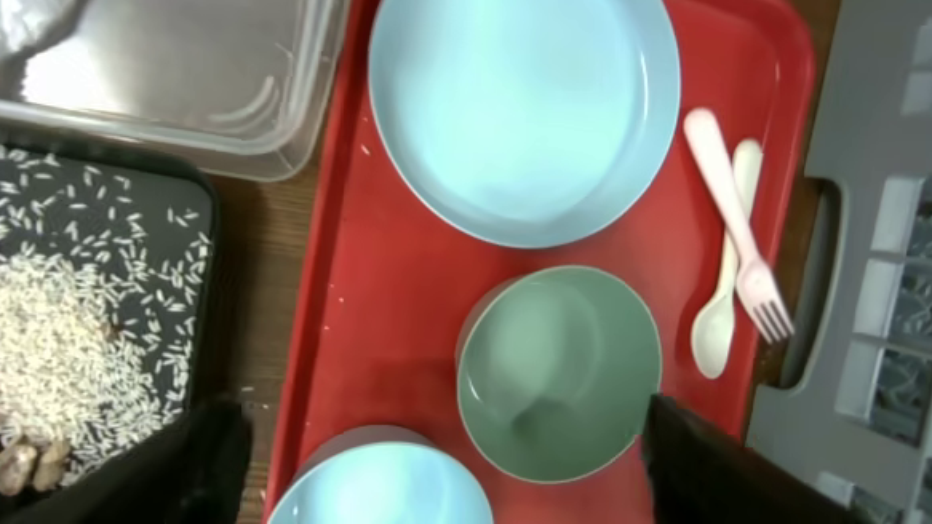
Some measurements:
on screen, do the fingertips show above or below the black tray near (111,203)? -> below
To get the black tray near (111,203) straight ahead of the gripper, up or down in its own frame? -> down
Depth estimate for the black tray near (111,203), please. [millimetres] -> 255 millimeters
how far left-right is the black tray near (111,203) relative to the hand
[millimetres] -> 167 millimeters left
